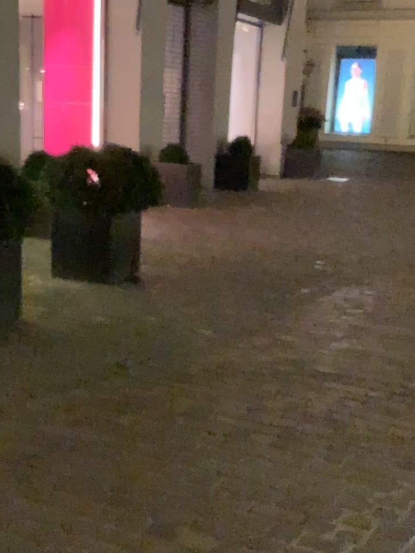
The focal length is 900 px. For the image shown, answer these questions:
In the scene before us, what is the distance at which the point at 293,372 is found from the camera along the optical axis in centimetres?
450

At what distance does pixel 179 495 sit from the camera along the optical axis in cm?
309

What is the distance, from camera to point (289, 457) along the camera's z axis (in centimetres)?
346

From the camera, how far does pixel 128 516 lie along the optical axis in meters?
2.92

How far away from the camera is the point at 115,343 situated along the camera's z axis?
16.2ft

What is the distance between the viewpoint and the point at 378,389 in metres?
4.28
